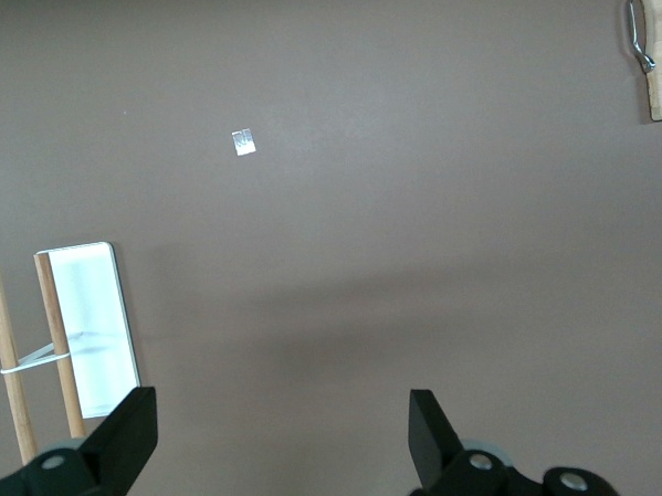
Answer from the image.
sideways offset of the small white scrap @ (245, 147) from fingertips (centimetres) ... left 7.7
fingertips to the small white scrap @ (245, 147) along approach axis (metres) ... 0.410
